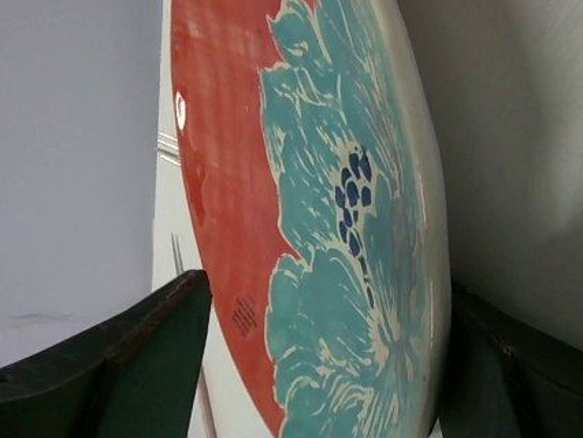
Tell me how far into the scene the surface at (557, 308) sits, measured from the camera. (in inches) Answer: about 4.4 inches
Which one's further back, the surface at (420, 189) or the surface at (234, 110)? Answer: the surface at (234, 110)
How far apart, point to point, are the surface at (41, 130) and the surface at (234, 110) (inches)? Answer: about 12.6 inches
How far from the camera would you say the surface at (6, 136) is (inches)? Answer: about 18.9 inches
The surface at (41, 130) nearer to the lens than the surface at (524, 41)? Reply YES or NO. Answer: NO
